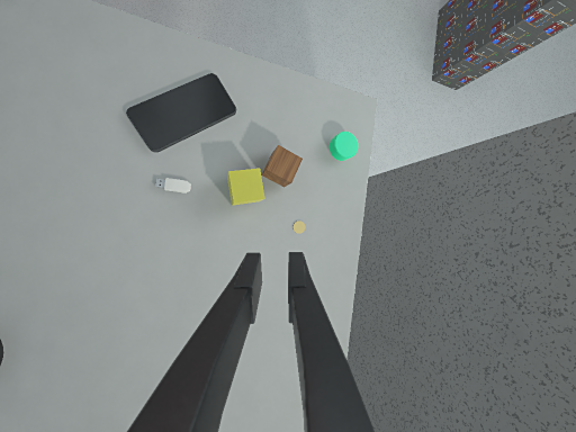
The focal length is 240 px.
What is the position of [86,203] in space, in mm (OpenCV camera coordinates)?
(-275, -18, 331)

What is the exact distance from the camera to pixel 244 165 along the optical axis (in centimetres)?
39.5

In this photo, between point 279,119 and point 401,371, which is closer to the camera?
point 279,119

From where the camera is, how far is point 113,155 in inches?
13.47

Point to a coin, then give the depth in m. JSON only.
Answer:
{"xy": [298, 227], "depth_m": 0.415}

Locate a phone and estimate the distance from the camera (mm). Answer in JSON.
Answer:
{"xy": [181, 111], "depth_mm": 363}

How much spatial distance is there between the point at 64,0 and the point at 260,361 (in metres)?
0.594

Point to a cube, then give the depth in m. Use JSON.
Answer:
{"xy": [245, 186], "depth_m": 0.349}

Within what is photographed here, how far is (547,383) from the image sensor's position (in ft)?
1.398

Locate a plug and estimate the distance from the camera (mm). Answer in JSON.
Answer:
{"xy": [173, 185], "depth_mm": 355}

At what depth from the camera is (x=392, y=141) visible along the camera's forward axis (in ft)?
4.965

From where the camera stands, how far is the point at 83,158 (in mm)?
332

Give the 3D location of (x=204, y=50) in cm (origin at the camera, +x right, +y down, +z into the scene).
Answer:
(-13.2, -26.2, 38.3)

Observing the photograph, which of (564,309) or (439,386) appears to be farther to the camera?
(439,386)

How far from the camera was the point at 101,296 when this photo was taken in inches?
13.08

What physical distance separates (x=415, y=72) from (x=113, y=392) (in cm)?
203.0

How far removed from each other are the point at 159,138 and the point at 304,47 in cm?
134.1

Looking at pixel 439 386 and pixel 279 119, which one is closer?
pixel 279 119

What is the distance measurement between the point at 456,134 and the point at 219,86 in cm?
184.0

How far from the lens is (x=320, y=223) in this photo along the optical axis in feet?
1.408

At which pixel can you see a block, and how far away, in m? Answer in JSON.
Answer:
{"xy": [281, 167], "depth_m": 0.368}

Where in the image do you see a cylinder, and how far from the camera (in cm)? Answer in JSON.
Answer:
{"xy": [343, 145], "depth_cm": 42.3}

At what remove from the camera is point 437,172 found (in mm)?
717
